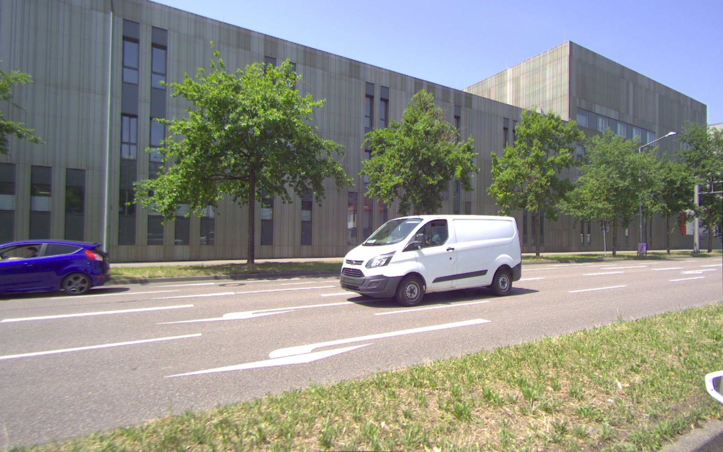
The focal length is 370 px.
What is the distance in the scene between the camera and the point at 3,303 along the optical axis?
26.3 feet

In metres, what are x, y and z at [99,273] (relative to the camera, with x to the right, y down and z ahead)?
(-7.17, 1.16, 10.05)

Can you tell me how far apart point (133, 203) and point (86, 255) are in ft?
36.1

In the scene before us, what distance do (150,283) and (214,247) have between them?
10.3m

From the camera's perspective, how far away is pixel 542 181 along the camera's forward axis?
27220 millimetres

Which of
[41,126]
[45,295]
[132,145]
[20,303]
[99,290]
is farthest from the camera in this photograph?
[132,145]

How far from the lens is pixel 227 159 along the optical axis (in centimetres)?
1316

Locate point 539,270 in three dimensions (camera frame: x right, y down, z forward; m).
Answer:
(7.46, 1.71, 15.77)

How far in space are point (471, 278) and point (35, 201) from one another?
2061 centimetres

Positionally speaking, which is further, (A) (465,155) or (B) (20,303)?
(A) (465,155)

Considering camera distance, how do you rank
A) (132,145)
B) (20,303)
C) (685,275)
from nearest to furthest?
(20,303)
(685,275)
(132,145)

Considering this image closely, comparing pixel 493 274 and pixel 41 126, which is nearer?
pixel 493 274

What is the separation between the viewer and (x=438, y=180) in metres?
20.0

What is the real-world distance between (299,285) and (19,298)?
21.7 feet

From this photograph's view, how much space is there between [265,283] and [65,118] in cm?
1510

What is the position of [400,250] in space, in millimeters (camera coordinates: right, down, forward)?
(790, 456, 8027)

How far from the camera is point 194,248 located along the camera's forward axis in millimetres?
21203

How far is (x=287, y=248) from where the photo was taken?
24.0 meters

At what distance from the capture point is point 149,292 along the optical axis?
9.74 m

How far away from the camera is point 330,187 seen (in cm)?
2556

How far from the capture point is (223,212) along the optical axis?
22019 mm

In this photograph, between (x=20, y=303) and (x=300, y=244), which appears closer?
(x=20, y=303)

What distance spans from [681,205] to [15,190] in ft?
162
